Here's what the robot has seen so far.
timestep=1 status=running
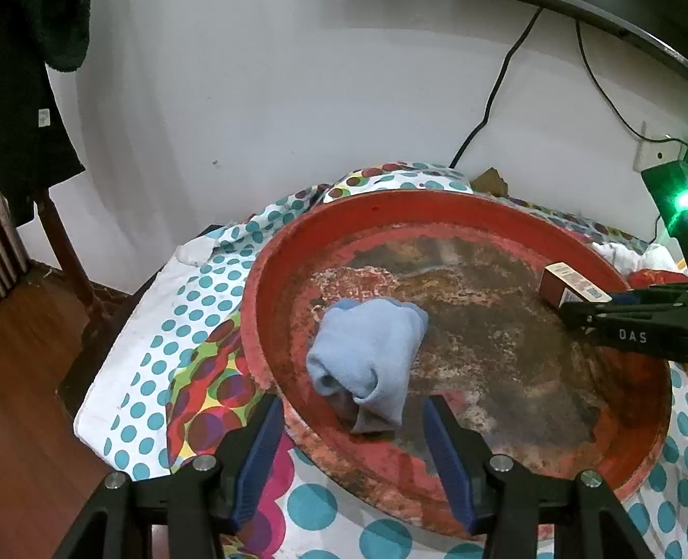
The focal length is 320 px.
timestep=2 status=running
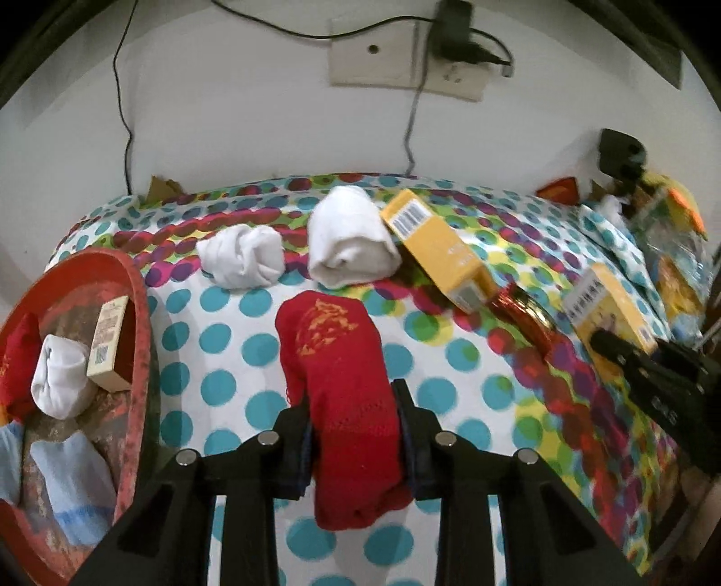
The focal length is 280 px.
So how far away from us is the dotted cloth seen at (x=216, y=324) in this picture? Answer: 15.8 centimetres
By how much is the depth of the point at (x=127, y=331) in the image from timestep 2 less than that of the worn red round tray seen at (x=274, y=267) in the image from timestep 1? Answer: 8.1 centimetres
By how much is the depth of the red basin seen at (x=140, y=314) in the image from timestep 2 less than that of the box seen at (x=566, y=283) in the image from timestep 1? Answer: 7.3 centimetres
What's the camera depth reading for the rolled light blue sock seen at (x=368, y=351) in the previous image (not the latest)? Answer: 13.2 centimetres
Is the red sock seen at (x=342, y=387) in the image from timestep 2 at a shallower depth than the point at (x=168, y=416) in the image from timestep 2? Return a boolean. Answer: true
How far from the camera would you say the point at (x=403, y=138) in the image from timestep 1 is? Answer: 41.1 centimetres
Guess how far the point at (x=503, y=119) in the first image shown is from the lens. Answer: 34.5 centimetres
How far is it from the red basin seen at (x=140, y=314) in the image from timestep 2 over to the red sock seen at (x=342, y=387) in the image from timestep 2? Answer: 11.9 centimetres
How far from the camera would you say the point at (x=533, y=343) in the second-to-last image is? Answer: 18.6 centimetres
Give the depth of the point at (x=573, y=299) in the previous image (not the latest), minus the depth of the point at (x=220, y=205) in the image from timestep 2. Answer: -5.7 centimetres
